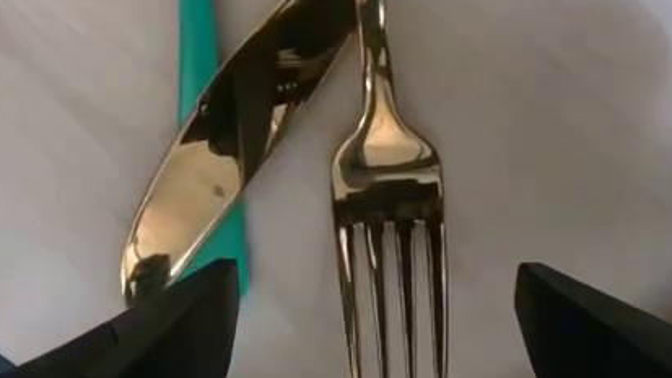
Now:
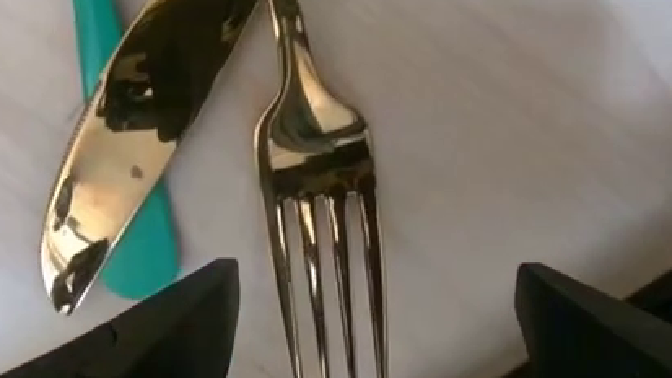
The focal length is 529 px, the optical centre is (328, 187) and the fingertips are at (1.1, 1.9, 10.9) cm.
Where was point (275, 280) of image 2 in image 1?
[341, 302]
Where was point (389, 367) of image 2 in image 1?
out of view
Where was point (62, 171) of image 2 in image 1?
[148, 190]
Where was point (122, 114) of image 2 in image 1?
[211, 139]
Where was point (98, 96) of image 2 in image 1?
[188, 124]
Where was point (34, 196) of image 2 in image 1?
[124, 209]
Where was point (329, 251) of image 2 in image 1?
[393, 278]
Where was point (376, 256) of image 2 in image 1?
[439, 285]
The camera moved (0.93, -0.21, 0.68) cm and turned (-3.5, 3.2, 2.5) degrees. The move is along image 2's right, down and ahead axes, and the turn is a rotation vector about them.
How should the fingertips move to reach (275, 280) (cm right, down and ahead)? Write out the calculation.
Same point in image 1: (341, 302)
Lens distortion: small
Corrected for the turn = (341, 302) rotated by (3.5, -3.2, -2.5) degrees = (316, 269)
Parallax in x = 316 - 275 = 41 px
Pixels from centre = 316 - 328 = -12 px
Depth = (focal length · move right - pixels from centre · move ahead) / parallax = (529 · 0.93 - (-12) · 0.68) / 41 = (491.97 - (-8.16)) / 41 = 500.13 / 41 = 12.2 cm
Right of the camera = (x - centre x) · depth / focal length = (275 - 328) · 12.2 / 529 = -1.2 cm
Down from the camera = (y - centre y) · depth / focal length = (280 - 187) · 12.2 / 529 = 2.1 cm
Offset = (right, down, depth) - fingertips = (-1.2, 2.1, 12.2) - (1.1, 1.9, 10.9) = (-2.3, 0.2, 1.3) cm
Between the fingers? maybe
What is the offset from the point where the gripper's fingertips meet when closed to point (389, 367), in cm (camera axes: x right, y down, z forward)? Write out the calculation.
Same point in image 1: out of view, so can't triangulate
Estimated depth ≈ 13.6 cm
Right of the camera = (x - centre x) · depth / focal length = (389 - 328) · 13.6 / 529 = 1.6 cm
Down from the camera = (y - centre y) · depth / focal length = (367 - 187) · 13.6 / 529 = 4.6 cm
Offset = (right, down, depth) - fingertips = (1.6, 4.6, 13.6) - (1.1, 1.9, 10.9) = (0.5, 2.7, 2.7) cm
Between the fingers? no
